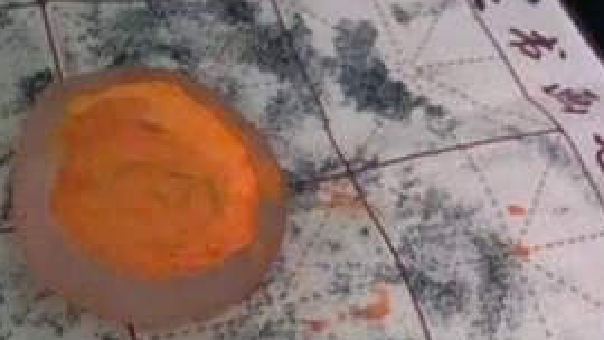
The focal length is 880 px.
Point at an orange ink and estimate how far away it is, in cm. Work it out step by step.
Pixel: (155, 186)
Opposite edges: (57, 178), (258, 178)
Apparent span = 258 - 57 = 201 px
Physical span ≈ 6.9 cm
Distance from the camera = focal length * physical span / apparent span = 880 * 6.9 / 201 = 30.2 cm
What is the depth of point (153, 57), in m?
0.35
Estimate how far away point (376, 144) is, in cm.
35.2
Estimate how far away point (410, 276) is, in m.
0.32
